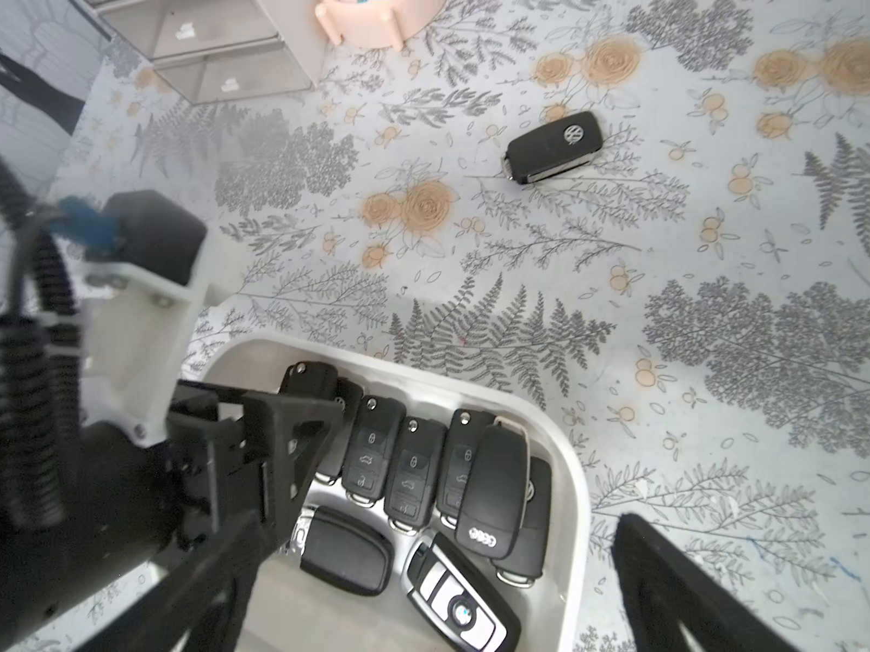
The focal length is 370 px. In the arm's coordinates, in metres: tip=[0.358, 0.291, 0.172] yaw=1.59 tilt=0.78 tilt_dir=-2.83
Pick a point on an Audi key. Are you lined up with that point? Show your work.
Audi key: pixel (489, 496)
Where the gripper would land if lowered straight down: (496, 482)
Offset right in the image ≈ -0.004 m
Offset up in the image ≈ -0.006 m
Image right, in the arm's axes = (cos(yaw), sin(yaw)) = (cos(1.59), sin(1.59)) = (-0.019, 1.000)
Image up, in the arm's axes = (-sin(yaw), cos(yaw)) = (-1.000, -0.019)
Move = offset right · image right + offset up · image up = -0.004 · (-0.019, 1.000) + (-0.006) · (-1.000, -0.019) = (0.006, -0.004) m
New position = tip + move = (0.358, 0.291) + (0.006, -0.004) = (0.364, 0.287) m
Distance to move = √(0.006² + (-0.004)²) = 0.007 m
Lined up (within 0.02 m)? 0.007 < 0.02, so yes
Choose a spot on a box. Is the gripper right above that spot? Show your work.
Box: pixel (579, 508)
Where the gripper would land if lowered straight down: (496, 482)
Offset right in the image ≈ 0.041 m
Offset up in the image ≈ -0.006 m
Image right, in the arm's axes = (cos(yaw), sin(yaw)) = (cos(1.59), sin(1.59)) = (-0.019, 1.000)
Image up, in the arm's axes = (-sin(yaw), cos(yaw)) = (-1.000, -0.019)
Move = offset right · image right + offset up · image up = 0.041 · (-0.019, 1.000) + (-0.006) · (-1.000, -0.019) = (0.005, 0.041) m
New position = tip + move = (0.358, 0.291) + (0.005, 0.041) = (0.363, 0.332) m
Distance to move = √(0.005² + 0.041²) = 0.041 m
Lined up (within 0.02 m)? 0.041 ≥ 0.02, so no
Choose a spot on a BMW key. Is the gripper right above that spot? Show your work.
BMW key: pixel (458, 606)
Where the gripper would land if lowered straight down: (496, 482)
Offset right in the image ≈ -0.027 m
Offset up in the image ≈ -0.066 m
Image right, in the arm's axes = (cos(yaw), sin(yaw)) = (cos(1.59), sin(1.59)) = (-0.019, 1.000)
Image up, in the arm's axes = (-sin(yaw), cos(yaw)) = (-1.000, -0.019)
Move = offset right · image right + offset up · image up = -0.027 · (-0.019, 1.000) + (-0.066) · (-1.000, -0.019) = (0.067, -0.026) m
New position = tip + move = (0.358, 0.291) + (0.067, -0.026) = (0.425, 0.265) m
Distance to move = √(0.067² + (-0.026)²) = 0.072 m
Lined up (within 0.02 m)? 0.072 ≥ 0.02, so no
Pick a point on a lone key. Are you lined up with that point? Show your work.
Lone key: pixel (552, 145)
Where the gripper would land if lowered straight down: (496, 482)
Offset right in the image ≈ 0.046 m
Offset up in the image ≈ 0.209 m
Image right, in the arm's axes = (cos(yaw), sin(yaw)) = (cos(1.59), sin(1.59)) = (-0.019, 1.000)
Image up, in the arm's axes = (-sin(yaw), cos(yaw)) = (-1.000, -0.019)
Move = offset right · image right + offset up · image up = 0.046 · (-0.019, 1.000) + 0.209 · (-1.000, -0.019) = (-0.210, 0.042) m
New position = tip + move = (0.358, 0.291) + (-0.210, 0.042) = (0.148, 0.333) m
Distance to move = √((-0.210)² + 0.042²) = 0.214 m
Lined up (within 0.02 m)? 0.214 ≥ 0.02, so no
